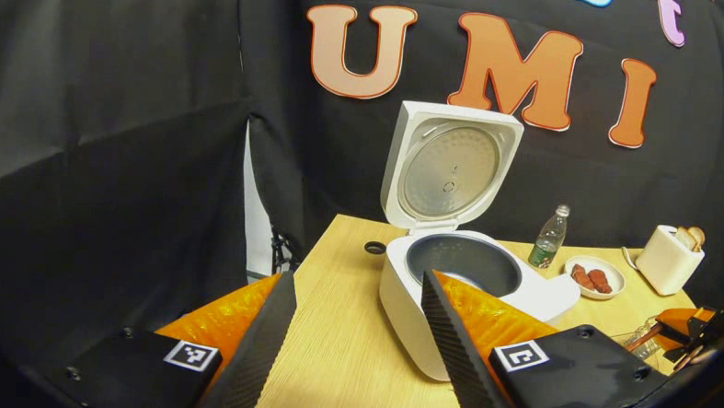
### Hey, which is nearer the camera, the spot at pixel column 221, row 87 or the spot at pixel column 373, row 2?
spot at pixel column 373, row 2

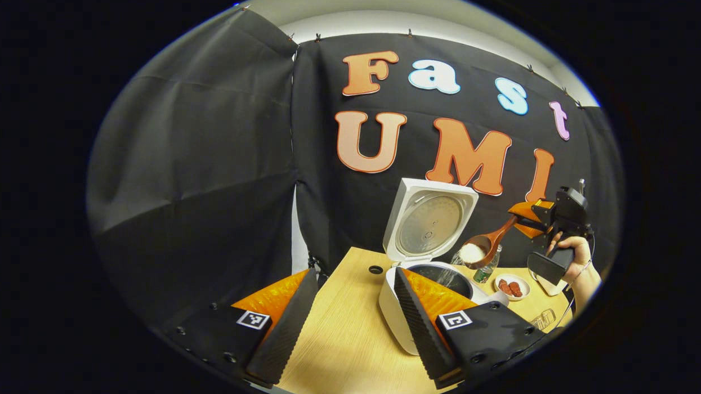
### Hey, which is nearer the camera, the spot at pixel column 496, row 269 or the spot at pixel column 333, row 294?
spot at pixel column 333, row 294

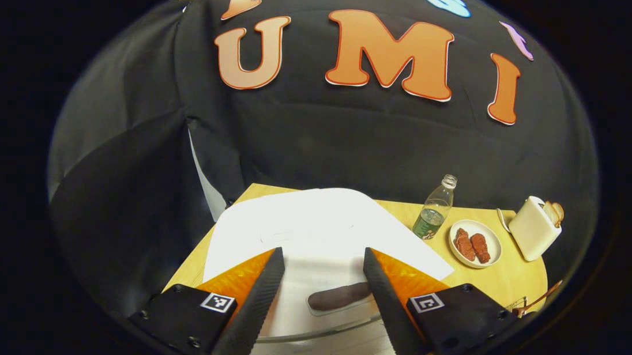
### Hey, which is nearer the camera, the spot at pixel column 230, row 68 or the spot at pixel column 223, row 184?
spot at pixel column 230, row 68

